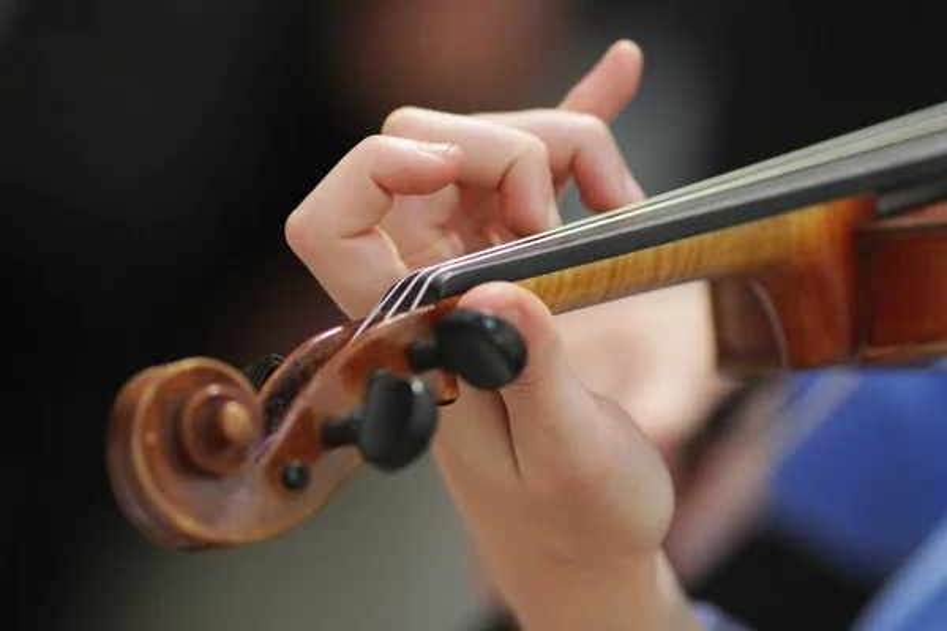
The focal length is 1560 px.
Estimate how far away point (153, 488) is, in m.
0.371
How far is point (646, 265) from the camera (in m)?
0.505
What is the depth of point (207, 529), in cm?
38.4
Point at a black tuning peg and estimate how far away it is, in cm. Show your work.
Position in the image: (472, 349)
Edge pixels: (414, 344), (524, 354)
Size in pixels = sqrt((524 - 414)^2 + (354 - 344)^2) = 110 px
Real size: about 2.9 cm
Depth = focal length * real size / size in pixels = 1560 * 2.9 / 110 = 41.1 cm
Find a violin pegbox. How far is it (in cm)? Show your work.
Position in the image: (291, 425)
Edge pixels: (117, 491), (518, 336)
Size in pixels = sqrt((518 - 117)^2 + (491 - 336)^2) = 430 px
Real size: about 11.0 cm
Depth = focal length * real size / size in pixels = 1560 * 11.0 / 430 = 39.9 cm
